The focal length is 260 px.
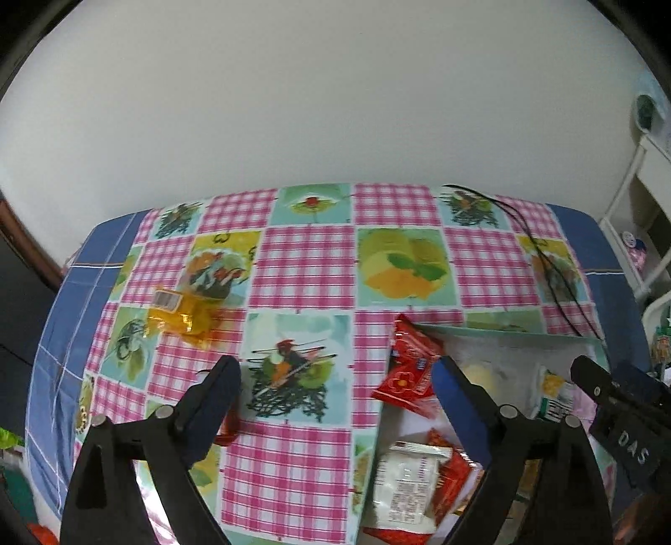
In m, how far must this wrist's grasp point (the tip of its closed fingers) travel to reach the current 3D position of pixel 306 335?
0.14

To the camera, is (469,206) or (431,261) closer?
(431,261)

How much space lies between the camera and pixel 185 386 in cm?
24.2

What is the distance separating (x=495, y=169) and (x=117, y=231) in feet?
2.53

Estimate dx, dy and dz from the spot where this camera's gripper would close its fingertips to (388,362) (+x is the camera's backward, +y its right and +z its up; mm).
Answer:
(-83, 47, -29)

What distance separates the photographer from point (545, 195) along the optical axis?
1.147 feet

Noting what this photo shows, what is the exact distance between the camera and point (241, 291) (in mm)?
299

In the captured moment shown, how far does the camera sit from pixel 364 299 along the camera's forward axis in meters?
0.28

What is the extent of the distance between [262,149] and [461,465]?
1.536 ft

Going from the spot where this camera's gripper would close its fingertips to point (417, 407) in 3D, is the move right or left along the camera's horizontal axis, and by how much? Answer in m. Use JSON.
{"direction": "right", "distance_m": 0.070}

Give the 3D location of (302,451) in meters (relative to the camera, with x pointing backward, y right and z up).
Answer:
(-0.203, -0.030, -0.151)

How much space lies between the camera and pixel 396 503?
5.82 inches

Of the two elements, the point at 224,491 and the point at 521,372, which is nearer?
the point at 224,491

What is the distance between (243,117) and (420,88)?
0.853ft

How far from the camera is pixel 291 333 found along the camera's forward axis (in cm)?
26.9

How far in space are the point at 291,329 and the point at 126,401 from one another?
9.82 inches

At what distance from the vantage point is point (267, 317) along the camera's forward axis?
0.919 ft

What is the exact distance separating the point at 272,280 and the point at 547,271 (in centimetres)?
38.1

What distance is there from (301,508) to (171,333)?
25.2 centimetres

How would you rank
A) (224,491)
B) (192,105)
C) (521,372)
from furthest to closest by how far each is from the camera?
(192,105)
(521,372)
(224,491)

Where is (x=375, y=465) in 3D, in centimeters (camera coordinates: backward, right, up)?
(-17.7, 3.5, -14.7)

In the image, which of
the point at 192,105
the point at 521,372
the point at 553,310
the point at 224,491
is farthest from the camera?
the point at 192,105

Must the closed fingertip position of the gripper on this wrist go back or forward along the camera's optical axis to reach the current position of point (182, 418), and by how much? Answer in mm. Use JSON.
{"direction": "back", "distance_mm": 68}

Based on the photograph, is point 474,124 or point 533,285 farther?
point 474,124

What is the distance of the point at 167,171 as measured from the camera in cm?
37.1

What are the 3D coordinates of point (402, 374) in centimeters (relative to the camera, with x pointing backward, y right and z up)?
(-19.2, 5.4, -6.8)

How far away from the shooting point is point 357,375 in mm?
241
